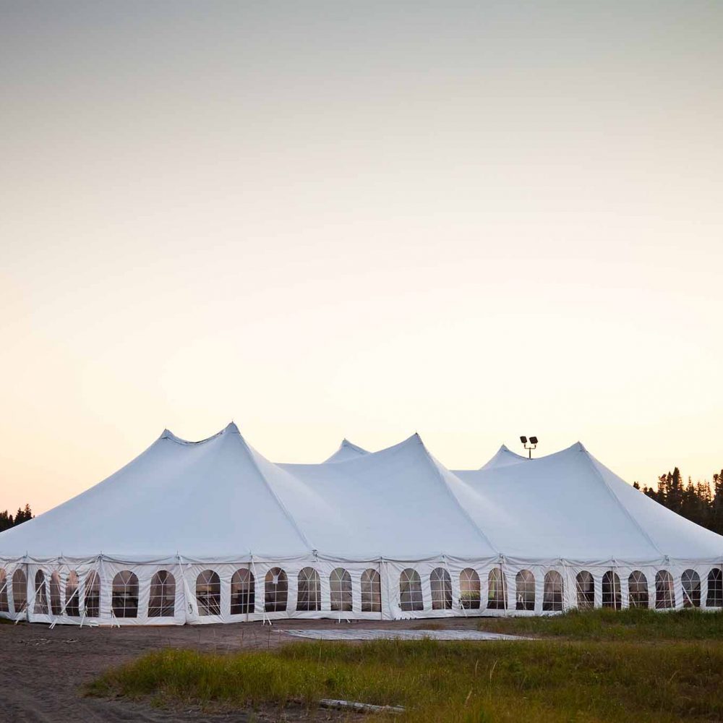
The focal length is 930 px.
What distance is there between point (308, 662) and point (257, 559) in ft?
34.5

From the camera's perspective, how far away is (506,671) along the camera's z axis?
42.5 ft

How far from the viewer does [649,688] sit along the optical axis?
38.3ft

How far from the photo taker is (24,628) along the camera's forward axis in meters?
21.4

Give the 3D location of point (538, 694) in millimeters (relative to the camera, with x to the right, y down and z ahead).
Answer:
(2142, 4034, 11250)

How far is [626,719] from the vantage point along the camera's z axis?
984 cm

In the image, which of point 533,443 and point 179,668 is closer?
point 179,668

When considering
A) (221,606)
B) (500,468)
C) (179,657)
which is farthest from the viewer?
(500,468)

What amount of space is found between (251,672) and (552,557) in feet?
56.8

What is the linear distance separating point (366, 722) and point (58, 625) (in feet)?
49.7

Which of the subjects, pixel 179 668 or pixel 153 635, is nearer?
pixel 179 668

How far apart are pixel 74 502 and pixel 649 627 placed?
1578cm

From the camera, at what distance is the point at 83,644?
17.9 meters

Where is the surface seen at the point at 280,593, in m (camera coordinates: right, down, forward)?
(-2.11, 6.08, 24.28)

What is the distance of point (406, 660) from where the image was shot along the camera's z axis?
14.1m

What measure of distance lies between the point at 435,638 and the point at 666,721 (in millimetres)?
8229

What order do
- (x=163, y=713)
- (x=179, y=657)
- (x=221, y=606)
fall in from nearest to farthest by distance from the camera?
1. (x=163, y=713)
2. (x=179, y=657)
3. (x=221, y=606)

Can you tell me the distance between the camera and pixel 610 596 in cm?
2786

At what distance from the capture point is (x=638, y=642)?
17.5m

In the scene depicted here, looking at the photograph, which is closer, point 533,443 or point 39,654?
point 39,654

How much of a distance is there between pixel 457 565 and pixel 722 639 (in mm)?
8989

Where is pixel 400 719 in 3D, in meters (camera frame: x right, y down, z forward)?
(0.38, 3.48, 9.01)

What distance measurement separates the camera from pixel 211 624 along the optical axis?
22859 millimetres
